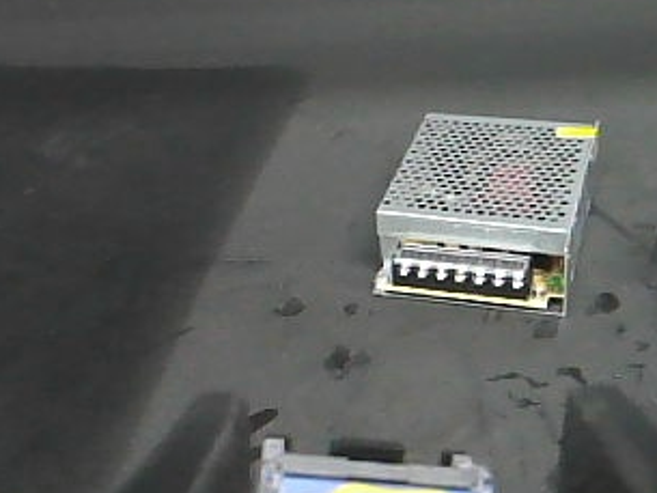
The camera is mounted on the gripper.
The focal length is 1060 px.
In this image, the depth of pixel (550, 196) is roughly 52 centimetres.
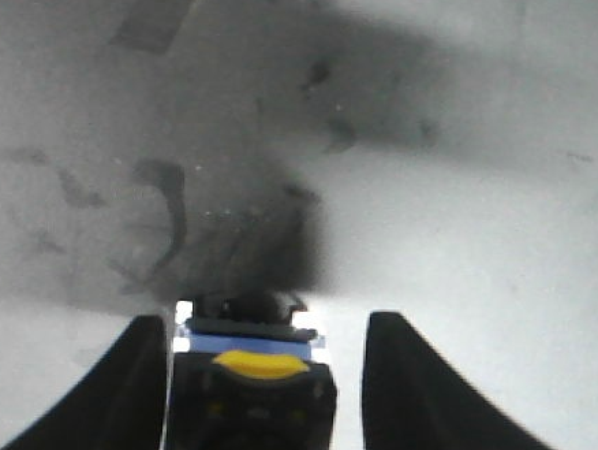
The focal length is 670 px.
In this image, the depth of pixel (85, 116) is roughly 13 centimetres.
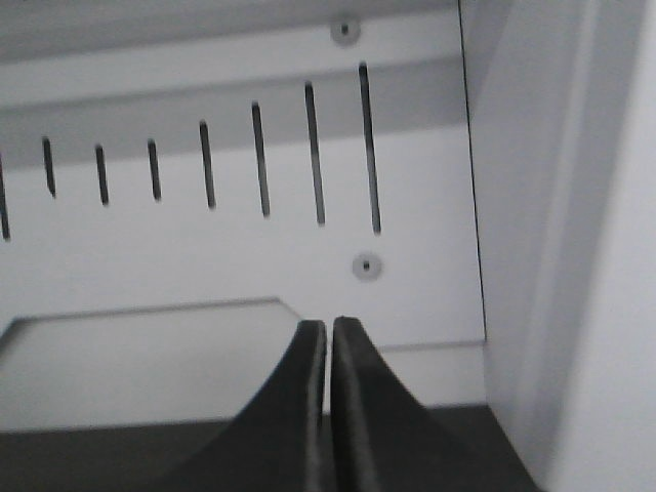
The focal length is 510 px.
In this image, the depth of pixel (478, 260) is roughly 90 centimetres.
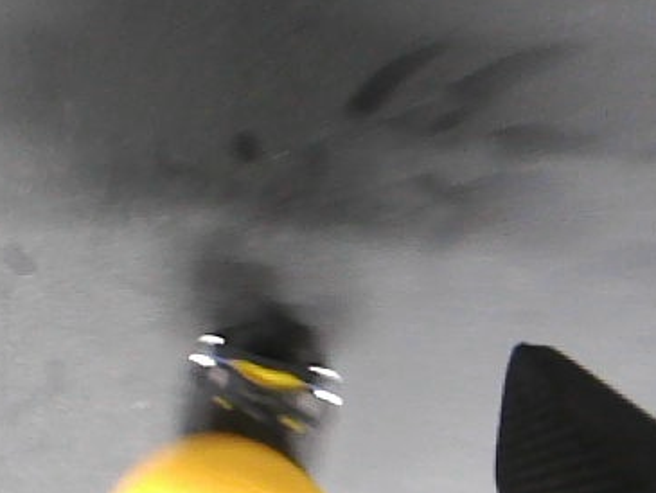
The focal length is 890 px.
In this image, the depth of pixel (538, 492) is roughly 11 centimetres.
